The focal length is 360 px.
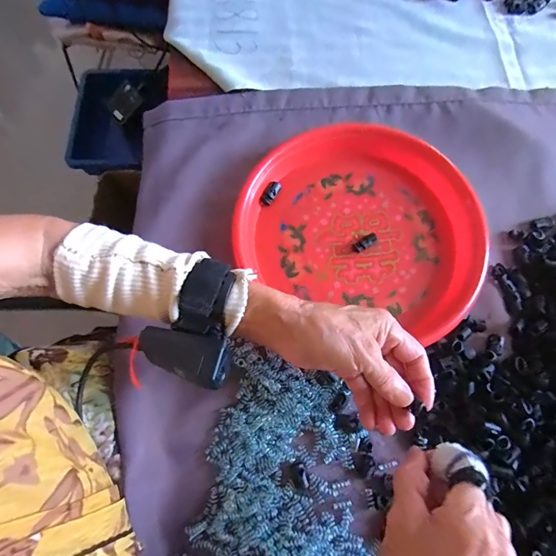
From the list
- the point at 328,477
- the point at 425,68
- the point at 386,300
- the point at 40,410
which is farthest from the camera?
the point at 425,68

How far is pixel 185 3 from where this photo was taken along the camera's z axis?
0.491 meters

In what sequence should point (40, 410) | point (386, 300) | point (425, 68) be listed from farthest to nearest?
point (425, 68) → point (386, 300) → point (40, 410)

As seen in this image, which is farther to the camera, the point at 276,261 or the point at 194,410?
the point at 276,261

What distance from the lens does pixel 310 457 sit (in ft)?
1.078

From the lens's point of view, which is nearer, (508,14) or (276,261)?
(276,261)

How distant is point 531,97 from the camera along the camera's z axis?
44.2 cm

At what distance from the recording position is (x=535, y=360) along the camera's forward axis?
33.4 centimetres

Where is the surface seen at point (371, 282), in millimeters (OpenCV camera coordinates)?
(99, 4, 377)

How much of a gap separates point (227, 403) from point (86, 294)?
161 mm

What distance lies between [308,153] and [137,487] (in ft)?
1.217

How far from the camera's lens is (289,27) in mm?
482

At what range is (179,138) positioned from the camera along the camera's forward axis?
1.412 ft

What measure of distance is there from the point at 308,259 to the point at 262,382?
138 mm

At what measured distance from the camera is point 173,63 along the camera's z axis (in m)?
0.483

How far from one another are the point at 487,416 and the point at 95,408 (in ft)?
1.137

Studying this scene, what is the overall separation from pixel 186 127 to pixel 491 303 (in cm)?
39.9

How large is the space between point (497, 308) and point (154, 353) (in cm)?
33.7

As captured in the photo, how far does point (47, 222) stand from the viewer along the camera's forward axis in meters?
0.274

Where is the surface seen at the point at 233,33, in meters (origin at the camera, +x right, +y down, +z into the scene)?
(-0.060, -0.336, 0.490)

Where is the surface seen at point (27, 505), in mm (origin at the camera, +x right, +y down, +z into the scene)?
(-137, 124, 195)

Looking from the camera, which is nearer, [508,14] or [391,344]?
[391,344]

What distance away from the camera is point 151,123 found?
45.5 cm
